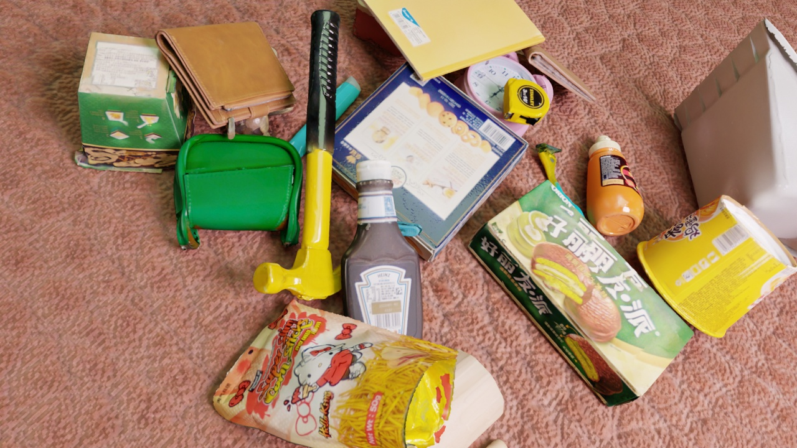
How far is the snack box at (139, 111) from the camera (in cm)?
59.6
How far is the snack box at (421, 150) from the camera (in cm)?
67.0
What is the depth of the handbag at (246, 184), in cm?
60.1
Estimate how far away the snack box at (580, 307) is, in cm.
64.3
